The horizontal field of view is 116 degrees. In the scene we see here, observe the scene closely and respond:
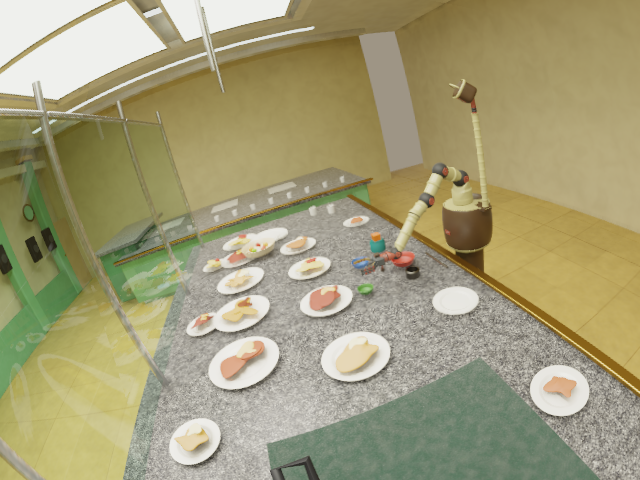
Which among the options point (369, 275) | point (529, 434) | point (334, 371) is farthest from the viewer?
point (369, 275)

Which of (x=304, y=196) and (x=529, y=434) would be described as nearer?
(x=529, y=434)

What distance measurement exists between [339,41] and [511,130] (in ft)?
15.528

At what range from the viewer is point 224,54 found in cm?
597.3

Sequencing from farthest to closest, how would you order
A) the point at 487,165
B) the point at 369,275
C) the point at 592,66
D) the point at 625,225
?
1. the point at 487,165
2. the point at 625,225
3. the point at 592,66
4. the point at 369,275

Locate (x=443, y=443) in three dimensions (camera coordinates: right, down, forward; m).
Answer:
(0.465, 0.766, 0.957)

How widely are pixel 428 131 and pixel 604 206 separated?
205.90 inches

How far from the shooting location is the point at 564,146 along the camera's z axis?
389.2 centimetres

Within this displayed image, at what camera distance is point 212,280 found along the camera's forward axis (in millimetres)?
2892

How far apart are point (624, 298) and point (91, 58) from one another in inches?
271.54

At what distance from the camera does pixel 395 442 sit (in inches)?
40.47

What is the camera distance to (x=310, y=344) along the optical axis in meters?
1.738

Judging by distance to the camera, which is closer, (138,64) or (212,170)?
(138,64)

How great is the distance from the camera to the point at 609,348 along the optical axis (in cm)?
177.6

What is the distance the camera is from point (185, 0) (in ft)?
8.549

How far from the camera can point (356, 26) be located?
20.554 feet

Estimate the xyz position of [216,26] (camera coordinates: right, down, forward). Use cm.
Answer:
(-152.7, -315.0, 375.6)

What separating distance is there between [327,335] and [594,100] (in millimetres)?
4802

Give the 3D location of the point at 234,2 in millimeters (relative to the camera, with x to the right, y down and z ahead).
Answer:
(-1083, -3009, 3117)

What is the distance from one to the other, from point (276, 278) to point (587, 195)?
15.916 feet

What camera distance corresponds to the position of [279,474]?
2.450 ft

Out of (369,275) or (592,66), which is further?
(592,66)

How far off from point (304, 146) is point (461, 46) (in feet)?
14.502
